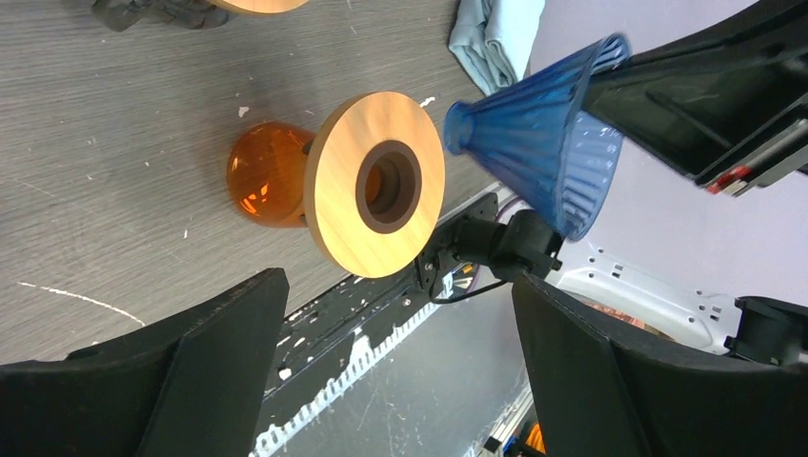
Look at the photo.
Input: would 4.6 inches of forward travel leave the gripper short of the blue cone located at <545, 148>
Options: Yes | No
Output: No
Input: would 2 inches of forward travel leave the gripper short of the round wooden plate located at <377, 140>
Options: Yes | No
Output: Yes
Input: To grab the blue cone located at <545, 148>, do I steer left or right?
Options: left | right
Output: right
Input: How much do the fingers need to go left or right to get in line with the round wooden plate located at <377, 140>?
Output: Left: 1.3 centimetres.
